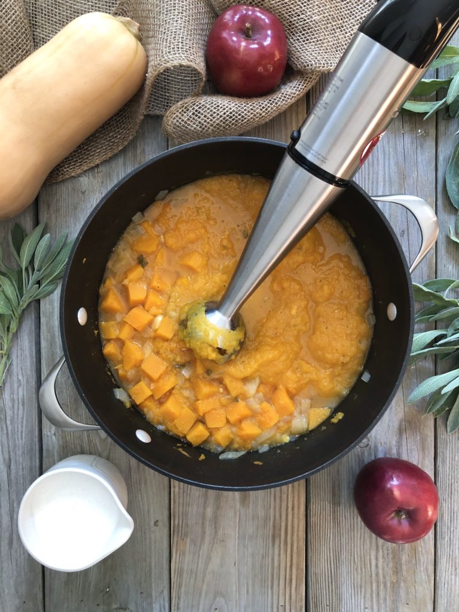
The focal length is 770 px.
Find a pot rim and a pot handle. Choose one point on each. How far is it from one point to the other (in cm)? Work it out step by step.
Pot rim: pixel (174, 474), depth ~ 60.5 cm
Pot handle: pixel (422, 220), depth ~ 59.9 cm
Difference in the image plane ~ 27.6 cm
Depth difference = 60.5 - 59.9 = 0.6 cm
Straight-line distance = sqrt(difference in the image plane**2 + depth difference**2) = sqrt(27.6**2 + 0.6**2) = 27.6 cm
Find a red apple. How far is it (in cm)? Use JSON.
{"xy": [246, 51], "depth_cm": 60.6}
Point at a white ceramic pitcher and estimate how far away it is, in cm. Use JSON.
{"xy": [75, 513], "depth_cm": 62.9}
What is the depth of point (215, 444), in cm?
65.6
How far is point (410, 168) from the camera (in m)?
0.674
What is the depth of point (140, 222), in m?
0.661
